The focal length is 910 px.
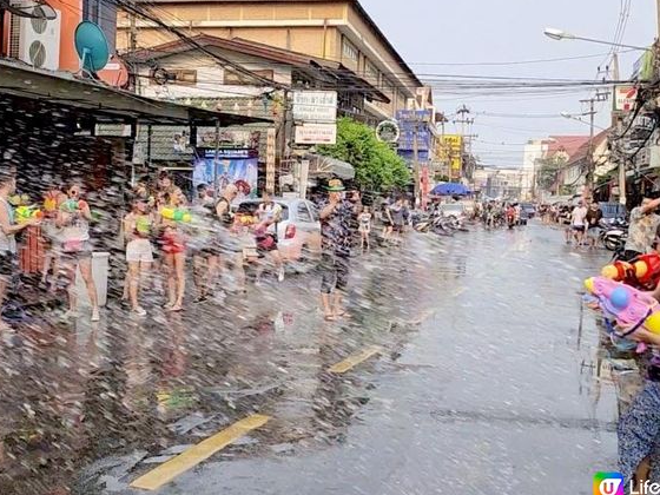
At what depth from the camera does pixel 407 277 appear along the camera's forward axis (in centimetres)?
1809

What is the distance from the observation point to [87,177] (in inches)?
755

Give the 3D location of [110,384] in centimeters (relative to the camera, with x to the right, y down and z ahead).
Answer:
(-176, 110, 731)

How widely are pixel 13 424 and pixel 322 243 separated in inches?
237

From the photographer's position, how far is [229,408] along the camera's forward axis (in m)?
6.56

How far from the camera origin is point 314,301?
43.9ft

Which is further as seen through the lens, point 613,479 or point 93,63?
point 93,63

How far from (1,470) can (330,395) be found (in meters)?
2.73

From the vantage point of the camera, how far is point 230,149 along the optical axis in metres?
29.6

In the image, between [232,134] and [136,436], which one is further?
[232,134]

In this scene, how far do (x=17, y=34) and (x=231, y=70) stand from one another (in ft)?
68.9

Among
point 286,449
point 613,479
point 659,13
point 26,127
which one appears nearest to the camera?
point 613,479

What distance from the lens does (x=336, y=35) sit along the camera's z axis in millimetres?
48960

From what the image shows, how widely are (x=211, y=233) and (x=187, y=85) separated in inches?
893

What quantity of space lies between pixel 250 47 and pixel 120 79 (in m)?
16.6

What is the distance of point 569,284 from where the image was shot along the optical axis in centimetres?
1740

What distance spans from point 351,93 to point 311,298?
34.7 meters

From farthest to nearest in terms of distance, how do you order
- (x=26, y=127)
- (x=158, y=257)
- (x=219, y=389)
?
(x=26, y=127)
(x=158, y=257)
(x=219, y=389)

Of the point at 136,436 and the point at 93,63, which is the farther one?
the point at 93,63

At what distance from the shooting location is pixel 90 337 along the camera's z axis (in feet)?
31.4

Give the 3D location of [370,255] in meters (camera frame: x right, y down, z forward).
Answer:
(1.13, 0.21, 25.22)

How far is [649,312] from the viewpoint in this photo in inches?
163

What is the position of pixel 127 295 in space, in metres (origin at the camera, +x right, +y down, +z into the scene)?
(-2.76, 0.65, 12.41)
